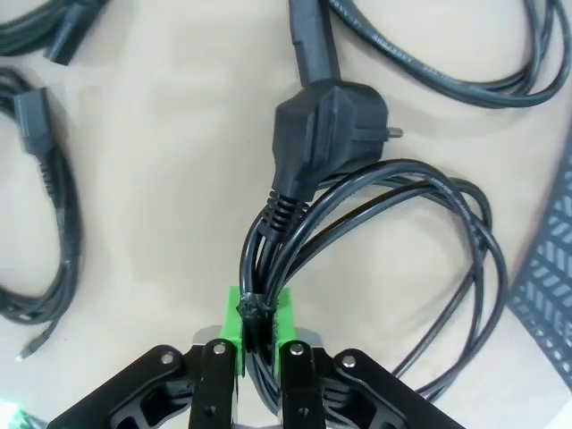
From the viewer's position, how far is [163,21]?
126mm

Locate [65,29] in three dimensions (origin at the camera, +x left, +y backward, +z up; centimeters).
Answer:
(10.2, -10.4, 8.8)

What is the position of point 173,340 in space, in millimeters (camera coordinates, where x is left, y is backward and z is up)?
(75, -194, -78)

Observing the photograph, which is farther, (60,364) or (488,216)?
(60,364)

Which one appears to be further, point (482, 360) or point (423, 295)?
point (482, 360)

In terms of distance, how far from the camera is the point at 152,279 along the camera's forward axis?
6.96 inches

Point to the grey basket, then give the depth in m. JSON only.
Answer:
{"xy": [547, 276], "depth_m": 0.165}

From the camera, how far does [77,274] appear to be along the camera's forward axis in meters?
0.161

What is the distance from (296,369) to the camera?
9.1 cm

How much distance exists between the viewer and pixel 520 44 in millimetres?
136

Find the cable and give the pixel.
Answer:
(266, 259)

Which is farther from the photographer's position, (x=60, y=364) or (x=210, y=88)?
(x=60, y=364)

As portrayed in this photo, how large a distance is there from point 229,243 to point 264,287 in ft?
0.160

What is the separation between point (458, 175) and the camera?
0.165 metres

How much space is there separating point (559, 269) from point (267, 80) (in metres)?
0.209

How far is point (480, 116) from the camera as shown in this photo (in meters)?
0.153

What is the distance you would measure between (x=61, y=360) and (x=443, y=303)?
29.7 centimetres

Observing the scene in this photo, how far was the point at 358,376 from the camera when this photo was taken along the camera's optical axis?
87mm

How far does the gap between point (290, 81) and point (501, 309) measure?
20.7 centimetres
